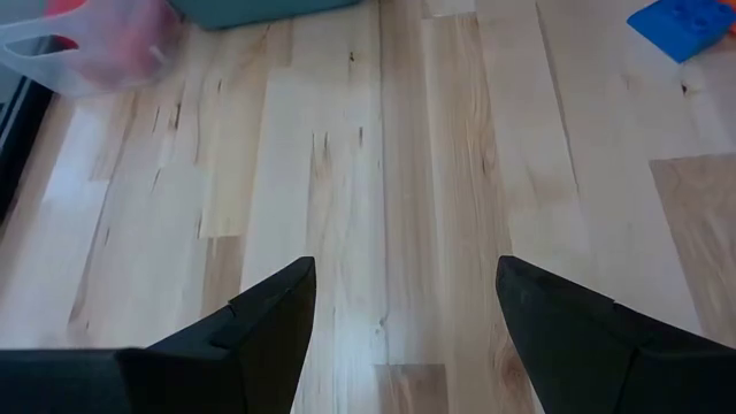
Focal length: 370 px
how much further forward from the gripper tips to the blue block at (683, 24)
170 millimetres
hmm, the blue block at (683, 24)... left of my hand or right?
Right
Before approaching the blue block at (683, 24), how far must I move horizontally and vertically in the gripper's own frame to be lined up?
191 millimetres to the right / 87 millimetres up
